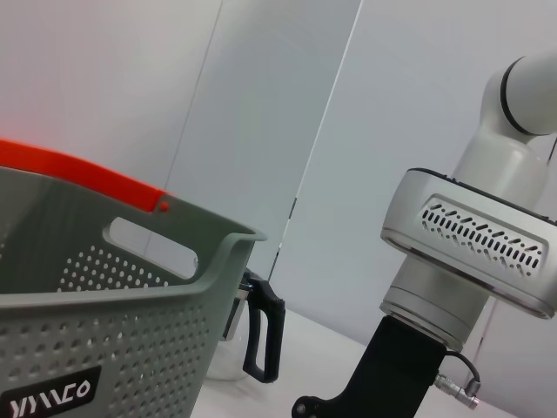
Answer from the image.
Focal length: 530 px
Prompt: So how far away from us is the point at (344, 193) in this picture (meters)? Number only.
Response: 0.987

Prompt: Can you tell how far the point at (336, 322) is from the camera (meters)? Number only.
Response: 0.980

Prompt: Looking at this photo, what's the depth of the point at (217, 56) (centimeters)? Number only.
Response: 68.6

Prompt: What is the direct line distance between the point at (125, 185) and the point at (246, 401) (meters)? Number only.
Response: 0.265

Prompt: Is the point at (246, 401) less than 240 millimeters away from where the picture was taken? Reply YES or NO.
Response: NO

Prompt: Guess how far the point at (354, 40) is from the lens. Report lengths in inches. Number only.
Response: 39.2

